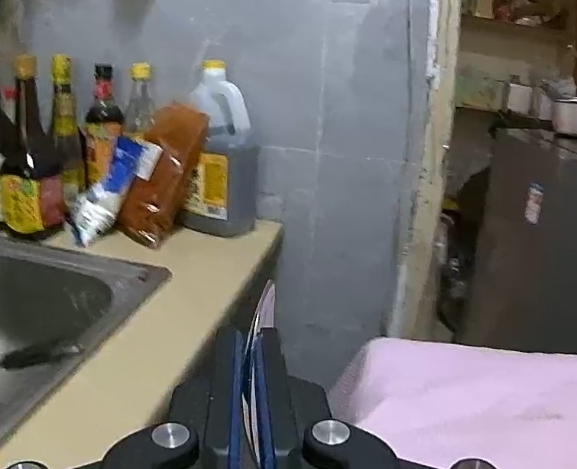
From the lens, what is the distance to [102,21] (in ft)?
2.302

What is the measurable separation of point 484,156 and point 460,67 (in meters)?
0.388

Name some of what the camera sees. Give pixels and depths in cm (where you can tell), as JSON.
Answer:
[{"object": "metal spoon", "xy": [263, 310]}, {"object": "pink-covered table", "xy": [519, 423], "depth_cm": 33.5}, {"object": "steel sink", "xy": [141, 275], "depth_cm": 54.6}]

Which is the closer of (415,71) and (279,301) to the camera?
(415,71)

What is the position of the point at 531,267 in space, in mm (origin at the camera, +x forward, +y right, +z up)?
(1111, 635, -88)

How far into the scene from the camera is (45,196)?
1.959 ft

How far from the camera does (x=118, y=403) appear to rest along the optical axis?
340mm

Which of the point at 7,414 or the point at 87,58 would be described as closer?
the point at 7,414

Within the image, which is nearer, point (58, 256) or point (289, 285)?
point (58, 256)

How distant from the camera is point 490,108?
175.9 cm

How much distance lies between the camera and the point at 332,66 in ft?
2.196

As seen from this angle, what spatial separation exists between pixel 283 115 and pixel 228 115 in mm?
99

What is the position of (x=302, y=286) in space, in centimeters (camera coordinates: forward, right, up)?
(79.4, 2.4, -8.8)

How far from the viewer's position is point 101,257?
584 mm

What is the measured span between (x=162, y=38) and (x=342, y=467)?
0.748 meters

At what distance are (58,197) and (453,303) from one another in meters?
1.501

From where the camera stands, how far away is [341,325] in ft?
2.648

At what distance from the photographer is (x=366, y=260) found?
0.762 metres
